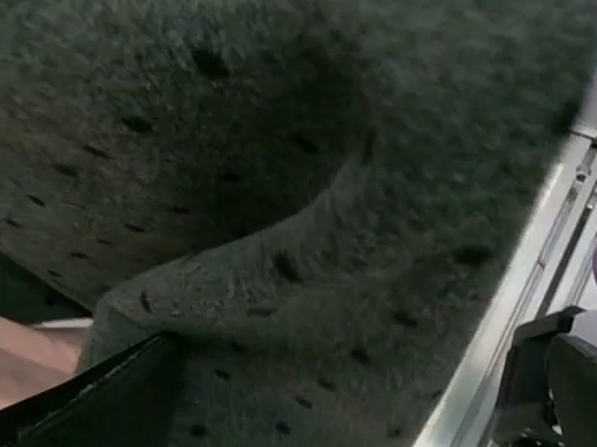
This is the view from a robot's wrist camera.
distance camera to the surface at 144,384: 13.0 cm
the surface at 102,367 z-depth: 12.4 cm
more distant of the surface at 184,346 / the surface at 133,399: The surface at 184,346
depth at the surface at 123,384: 12.1 cm
